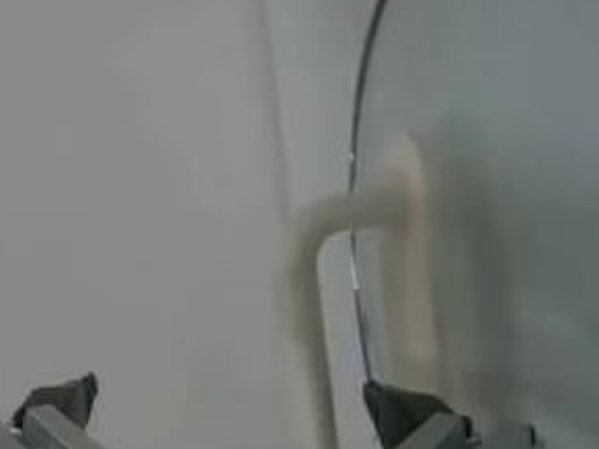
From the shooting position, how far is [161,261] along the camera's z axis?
1.764ft

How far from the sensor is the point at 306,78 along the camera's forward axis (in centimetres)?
43.8

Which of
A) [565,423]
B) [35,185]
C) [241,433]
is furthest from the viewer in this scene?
[241,433]

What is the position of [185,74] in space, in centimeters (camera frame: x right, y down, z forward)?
(-9.1, -11.7, 52.6)

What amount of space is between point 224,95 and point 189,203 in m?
0.09

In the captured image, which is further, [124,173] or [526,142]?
[124,173]

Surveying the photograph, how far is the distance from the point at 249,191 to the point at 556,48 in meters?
0.37

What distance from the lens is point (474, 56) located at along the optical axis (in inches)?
9.26

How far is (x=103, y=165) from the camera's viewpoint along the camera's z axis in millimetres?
522

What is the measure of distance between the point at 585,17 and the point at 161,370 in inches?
17.51

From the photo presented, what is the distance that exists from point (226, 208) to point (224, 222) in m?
0.01

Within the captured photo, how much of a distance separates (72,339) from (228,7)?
29.3cm

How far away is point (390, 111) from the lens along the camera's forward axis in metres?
0.31

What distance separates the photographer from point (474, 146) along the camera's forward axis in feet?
0.80

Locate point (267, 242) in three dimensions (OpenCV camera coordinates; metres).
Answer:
(-0.028, 0.015, 0.551)

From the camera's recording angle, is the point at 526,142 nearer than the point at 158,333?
Yes

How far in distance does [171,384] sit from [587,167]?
1.412 feet

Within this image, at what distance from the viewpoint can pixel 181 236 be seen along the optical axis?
1.767 ft

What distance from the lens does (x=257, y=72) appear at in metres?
0.53

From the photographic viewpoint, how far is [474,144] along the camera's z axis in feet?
0.80

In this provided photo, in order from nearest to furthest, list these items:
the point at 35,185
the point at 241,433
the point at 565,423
the point at 565,423, the point at 35,185, the point at 241,433

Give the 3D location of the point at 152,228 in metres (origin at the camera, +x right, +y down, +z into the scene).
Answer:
(-0.119, 0.003, 0.534)

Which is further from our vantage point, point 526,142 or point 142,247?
point 142,247
